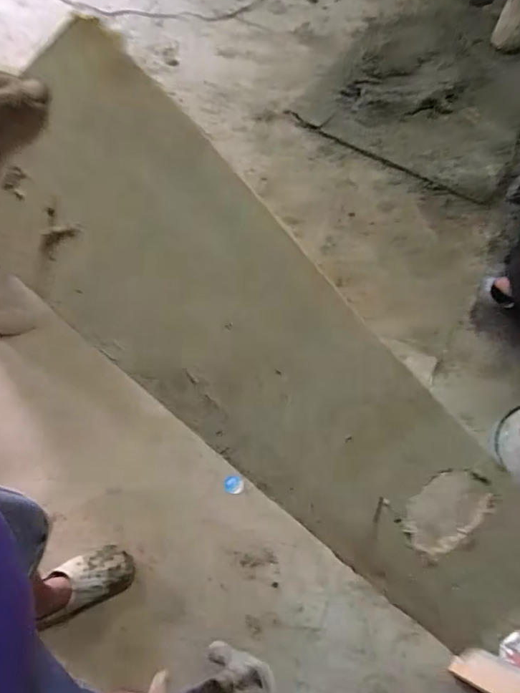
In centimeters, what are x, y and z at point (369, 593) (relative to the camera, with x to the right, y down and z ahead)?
(27.4, 62.3, 121.4)

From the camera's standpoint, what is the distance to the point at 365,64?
2.426 m

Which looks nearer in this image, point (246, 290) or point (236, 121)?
point (246, 290)

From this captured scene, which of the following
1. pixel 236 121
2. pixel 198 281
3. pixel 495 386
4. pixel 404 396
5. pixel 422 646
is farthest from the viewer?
pixel 236 121

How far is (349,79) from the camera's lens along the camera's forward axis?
2335 millimetres

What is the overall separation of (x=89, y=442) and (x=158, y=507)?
28.3 centimetres

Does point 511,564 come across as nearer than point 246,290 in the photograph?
No

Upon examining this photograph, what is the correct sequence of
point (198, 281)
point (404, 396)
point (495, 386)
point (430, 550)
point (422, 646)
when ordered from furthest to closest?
point (495, 386)
point (422, 646)
point (430, 550)
point (404, 396)
point (198, 281)

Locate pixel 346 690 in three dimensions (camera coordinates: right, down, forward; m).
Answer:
(0.200, 0.808, 1.121)

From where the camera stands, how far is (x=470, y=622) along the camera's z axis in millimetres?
647

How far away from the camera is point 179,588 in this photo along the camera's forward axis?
1196 millimetres

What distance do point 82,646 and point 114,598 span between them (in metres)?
0.121

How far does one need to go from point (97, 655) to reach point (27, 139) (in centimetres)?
115.0

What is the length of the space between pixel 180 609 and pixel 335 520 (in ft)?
2.640

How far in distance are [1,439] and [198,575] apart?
26.87 inches

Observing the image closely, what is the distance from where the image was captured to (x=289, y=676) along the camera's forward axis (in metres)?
1.123

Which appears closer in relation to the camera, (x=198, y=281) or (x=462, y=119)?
(x=198, y=281)

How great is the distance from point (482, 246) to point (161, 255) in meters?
1.711

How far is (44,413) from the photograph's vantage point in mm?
1405

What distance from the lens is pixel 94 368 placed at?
1.461 metres

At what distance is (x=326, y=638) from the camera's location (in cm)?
117.1

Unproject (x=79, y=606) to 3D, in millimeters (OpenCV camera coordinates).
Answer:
(-434, 624, 1105)

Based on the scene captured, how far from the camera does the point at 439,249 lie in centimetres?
186.9
